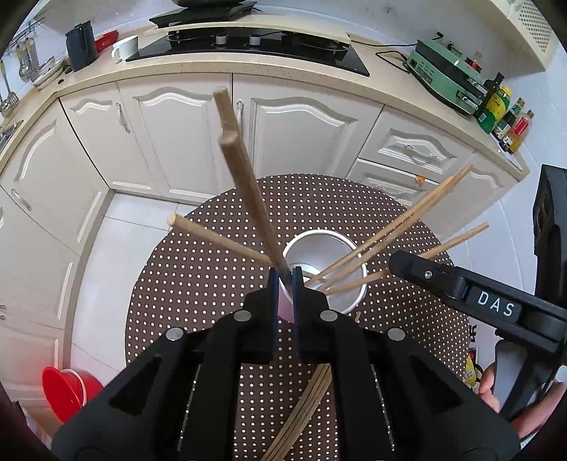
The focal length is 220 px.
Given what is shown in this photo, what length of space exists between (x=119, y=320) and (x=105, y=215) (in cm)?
60.2

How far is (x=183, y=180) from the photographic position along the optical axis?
865 millimetres

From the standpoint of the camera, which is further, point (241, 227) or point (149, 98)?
point (149, 98)

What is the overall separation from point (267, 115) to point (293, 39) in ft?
0.954

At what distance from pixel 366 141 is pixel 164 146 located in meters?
0.693

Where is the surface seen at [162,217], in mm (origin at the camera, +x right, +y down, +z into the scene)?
(-631, -7, 1007)

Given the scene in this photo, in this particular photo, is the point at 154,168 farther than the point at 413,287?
Yes

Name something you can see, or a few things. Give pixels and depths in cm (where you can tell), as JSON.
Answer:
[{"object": "red bucket", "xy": [67, 390]}, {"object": "green appliance", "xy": [447, 78], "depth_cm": 44.4}, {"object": "black hob", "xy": [248, 50], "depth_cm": 44.0}]

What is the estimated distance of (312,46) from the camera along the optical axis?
0.513 meters

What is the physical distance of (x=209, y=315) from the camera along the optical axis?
0.237 metres

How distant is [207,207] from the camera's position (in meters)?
0.309

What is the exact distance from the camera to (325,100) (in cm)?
49.6

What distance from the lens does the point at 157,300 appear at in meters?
0.232

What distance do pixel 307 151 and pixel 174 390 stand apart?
68.3 centimetres

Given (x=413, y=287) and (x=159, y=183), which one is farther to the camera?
(x=159, y=183)

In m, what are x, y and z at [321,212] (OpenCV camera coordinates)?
(0.056, -0.010, 0.335)

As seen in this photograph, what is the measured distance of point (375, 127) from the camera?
1.789 feet

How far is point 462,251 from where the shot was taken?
896 millimetres
